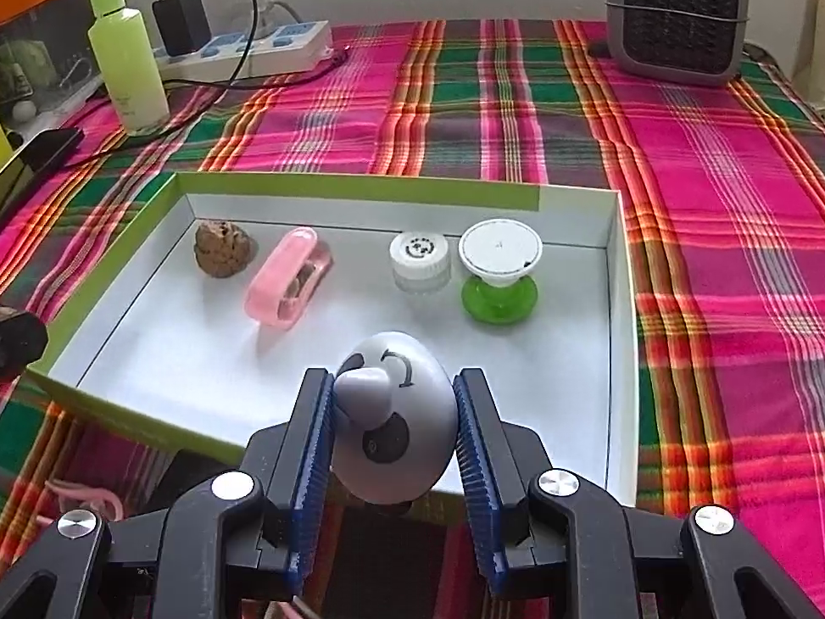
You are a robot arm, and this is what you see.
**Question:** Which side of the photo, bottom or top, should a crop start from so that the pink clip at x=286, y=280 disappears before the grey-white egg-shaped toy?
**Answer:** top

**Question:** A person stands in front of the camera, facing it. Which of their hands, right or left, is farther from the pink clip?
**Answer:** left

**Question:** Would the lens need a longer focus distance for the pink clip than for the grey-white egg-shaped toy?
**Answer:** yes

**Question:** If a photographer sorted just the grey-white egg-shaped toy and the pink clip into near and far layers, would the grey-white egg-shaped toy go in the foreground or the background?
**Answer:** the foreground

